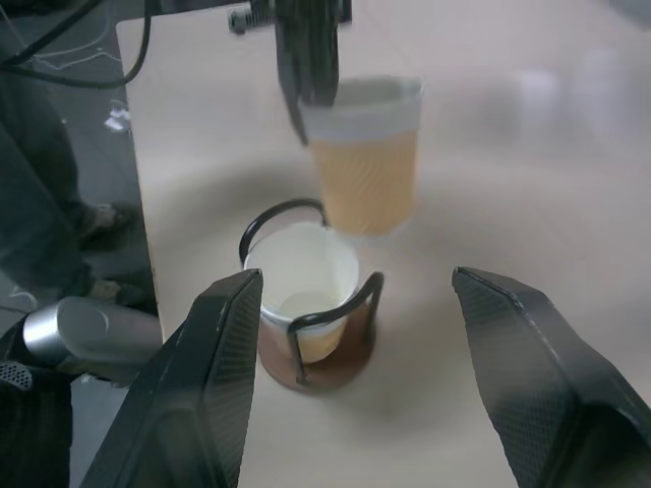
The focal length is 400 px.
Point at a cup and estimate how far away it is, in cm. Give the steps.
Pixel: (362, 137)
Endpoints: (311, 151), (415, 158)
Apparent span = √((415 - 311)² + (158 - 151)²) = 104 px
Real span ≈ 5.8 cm
Distance = focal length × real span / apparent span = 400 × 5.8 / 104 = 22.3 cm
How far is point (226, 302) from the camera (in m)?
0.076
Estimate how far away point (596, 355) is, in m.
0.063
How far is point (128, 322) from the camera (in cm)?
51.0
